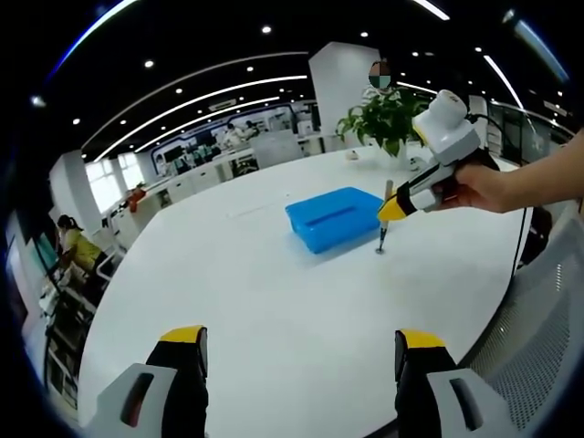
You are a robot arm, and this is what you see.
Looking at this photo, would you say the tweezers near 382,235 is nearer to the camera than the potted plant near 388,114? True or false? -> True
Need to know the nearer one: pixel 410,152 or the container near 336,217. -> container near 336,217
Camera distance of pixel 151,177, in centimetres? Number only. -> 435.7
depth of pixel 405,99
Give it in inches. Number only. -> 19.7
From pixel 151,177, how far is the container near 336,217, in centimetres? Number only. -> 638.9
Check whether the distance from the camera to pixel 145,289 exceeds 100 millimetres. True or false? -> True
